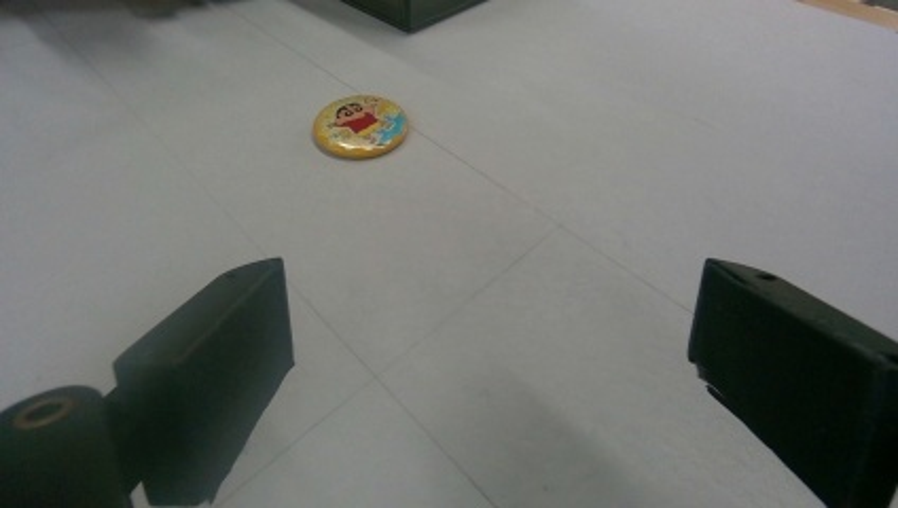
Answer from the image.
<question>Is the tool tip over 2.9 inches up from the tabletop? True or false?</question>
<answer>false</answer>
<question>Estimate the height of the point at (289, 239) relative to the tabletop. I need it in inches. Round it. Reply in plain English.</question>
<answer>It's 0 inches up.</answer>
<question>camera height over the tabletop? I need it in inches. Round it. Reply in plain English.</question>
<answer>It's 5 inches up.</answer>
